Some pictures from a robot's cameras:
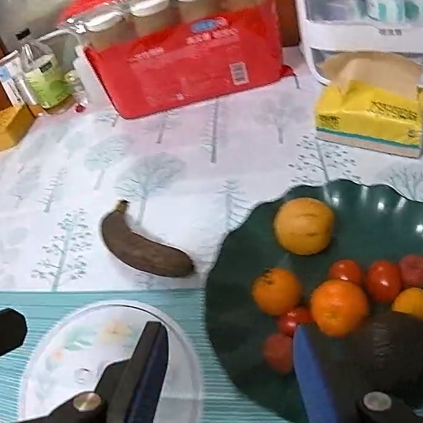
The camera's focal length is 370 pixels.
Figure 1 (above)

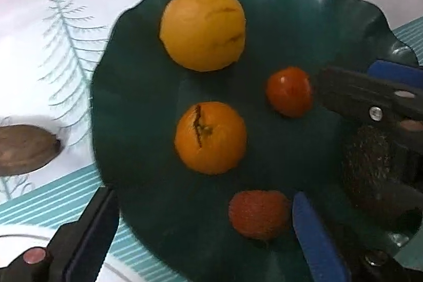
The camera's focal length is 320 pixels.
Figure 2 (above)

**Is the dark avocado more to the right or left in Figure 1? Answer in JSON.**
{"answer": "right"}

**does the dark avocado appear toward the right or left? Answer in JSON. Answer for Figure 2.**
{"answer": "right"}

